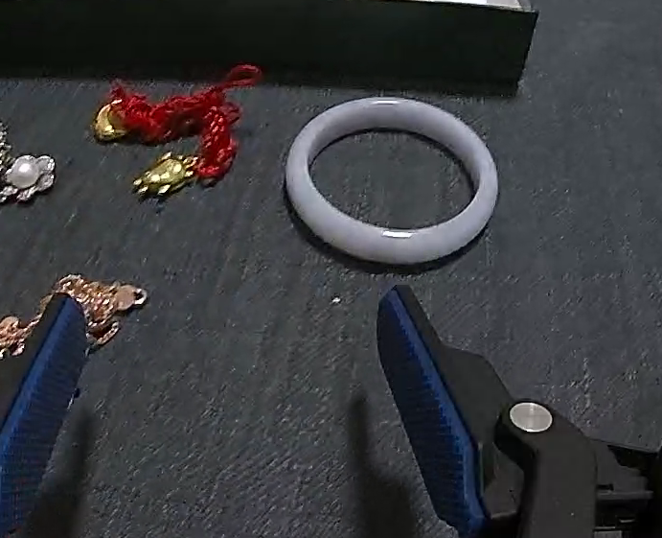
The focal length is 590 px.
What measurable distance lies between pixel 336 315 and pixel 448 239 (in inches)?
1.53

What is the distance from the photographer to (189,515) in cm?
12.7

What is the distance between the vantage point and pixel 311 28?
20.9 centimetres

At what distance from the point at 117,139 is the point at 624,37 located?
0.245 metres

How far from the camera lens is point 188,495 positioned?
0.130 m

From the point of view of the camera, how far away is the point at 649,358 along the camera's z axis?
0.506 feet

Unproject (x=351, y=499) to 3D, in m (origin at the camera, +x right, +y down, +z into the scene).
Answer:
(0.006, 0.055, 0.132)

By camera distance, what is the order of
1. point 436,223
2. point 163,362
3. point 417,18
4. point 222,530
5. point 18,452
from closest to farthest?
point 18,452
point 222,530
point 163,362
point 436,223
point 417,18

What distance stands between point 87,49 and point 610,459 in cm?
23.3

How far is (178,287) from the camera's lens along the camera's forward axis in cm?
16.4

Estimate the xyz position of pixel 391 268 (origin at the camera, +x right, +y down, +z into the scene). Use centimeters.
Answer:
(1.8, 0.0, 17.1)

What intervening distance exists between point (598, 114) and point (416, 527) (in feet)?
0.569

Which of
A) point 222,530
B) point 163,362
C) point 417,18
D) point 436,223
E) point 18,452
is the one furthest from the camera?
point 417,18

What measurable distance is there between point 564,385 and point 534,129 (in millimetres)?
103

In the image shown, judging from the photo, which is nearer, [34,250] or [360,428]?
[360,428]

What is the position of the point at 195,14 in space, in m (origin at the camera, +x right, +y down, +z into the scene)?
(-0.050, -0.096, 0.205)

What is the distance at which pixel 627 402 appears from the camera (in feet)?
0.481

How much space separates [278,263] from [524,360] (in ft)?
0.248

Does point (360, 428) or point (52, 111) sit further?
point (52, 111)

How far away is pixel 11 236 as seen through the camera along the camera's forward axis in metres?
0.170

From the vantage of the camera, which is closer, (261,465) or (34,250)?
(261,465)

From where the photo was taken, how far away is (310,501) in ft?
0.432

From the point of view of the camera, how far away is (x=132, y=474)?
0.431ft
